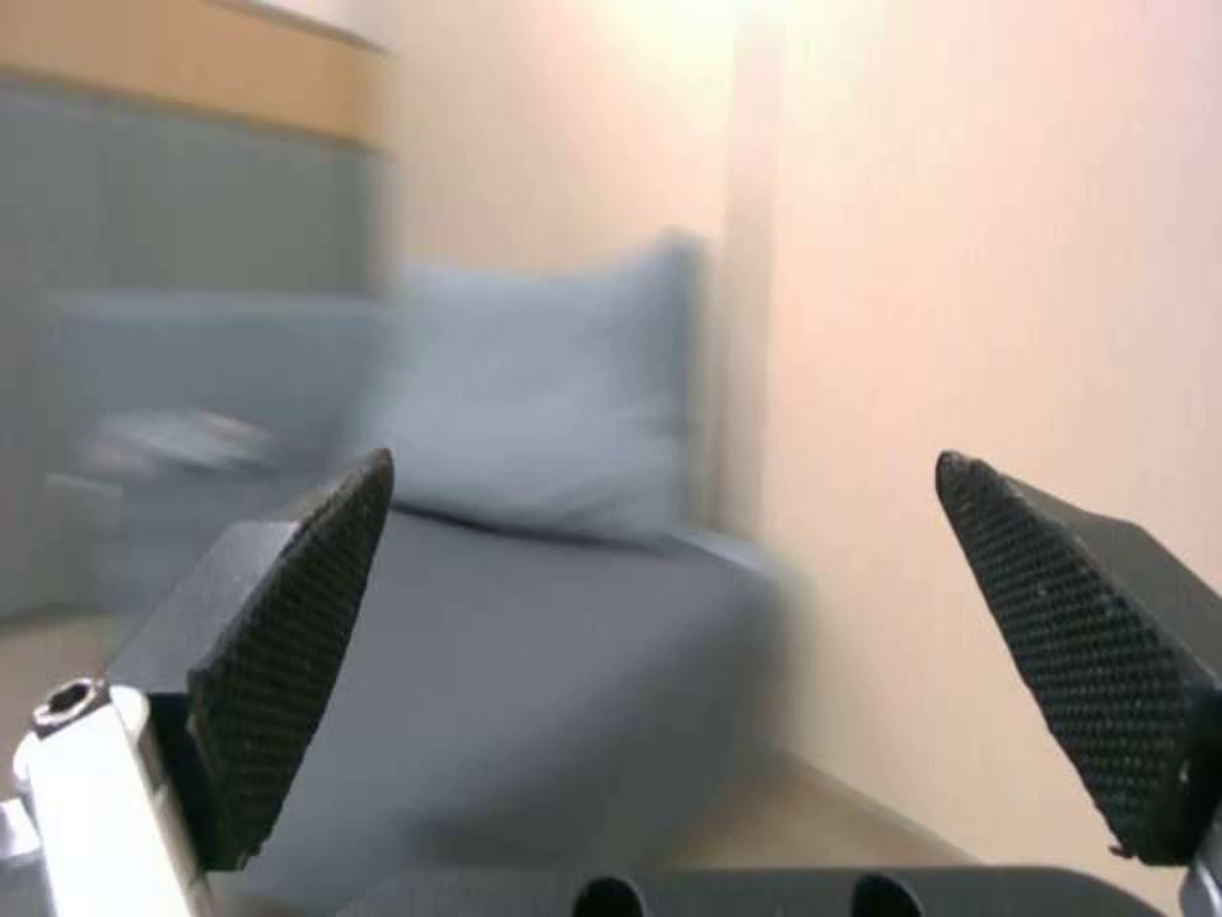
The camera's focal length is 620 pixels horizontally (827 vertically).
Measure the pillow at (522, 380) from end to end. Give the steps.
True size ≈ 57.6 cm
Edges: (374, 373), (686, 389)
Apparent size = √((686 − 374)² + (389 − 373)²) = 312 px
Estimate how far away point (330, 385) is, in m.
1.615
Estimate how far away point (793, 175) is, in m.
0.913
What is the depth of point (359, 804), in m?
0.480
